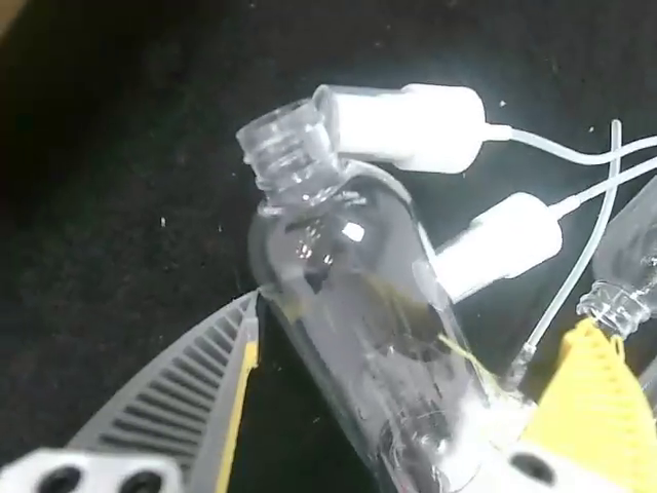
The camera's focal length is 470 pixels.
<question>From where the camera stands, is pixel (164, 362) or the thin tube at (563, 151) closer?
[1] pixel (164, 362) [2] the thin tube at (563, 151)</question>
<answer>[1]</answer>
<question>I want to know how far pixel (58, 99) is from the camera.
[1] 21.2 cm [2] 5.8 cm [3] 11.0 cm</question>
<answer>[3]</answer>
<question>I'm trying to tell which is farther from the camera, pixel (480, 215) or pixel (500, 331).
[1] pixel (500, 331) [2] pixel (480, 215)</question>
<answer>[1]</answer>
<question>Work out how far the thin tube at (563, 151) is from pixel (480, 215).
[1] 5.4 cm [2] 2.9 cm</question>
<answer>[1]</answer>
